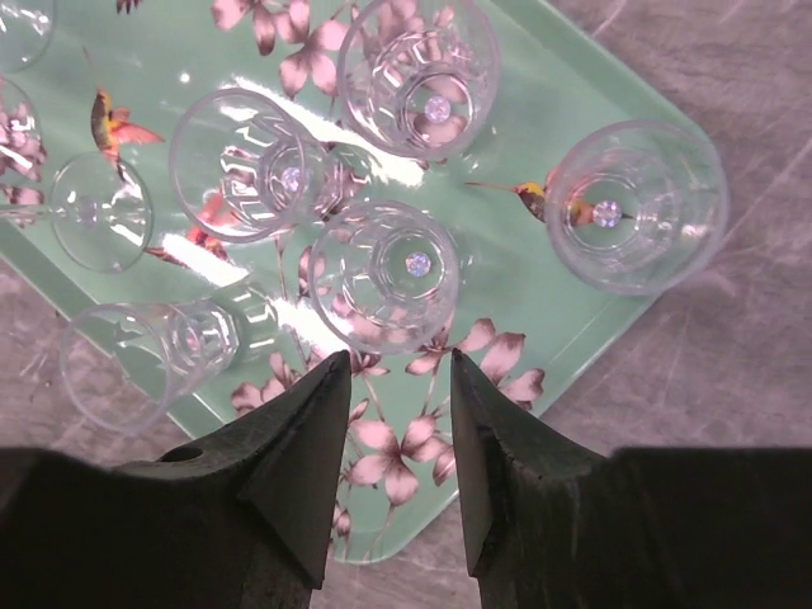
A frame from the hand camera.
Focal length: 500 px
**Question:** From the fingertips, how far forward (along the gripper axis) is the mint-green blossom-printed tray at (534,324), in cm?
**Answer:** 8.1 centimetres more.

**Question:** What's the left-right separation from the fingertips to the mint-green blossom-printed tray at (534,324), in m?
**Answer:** My estimate is 0.068 metres to the right.

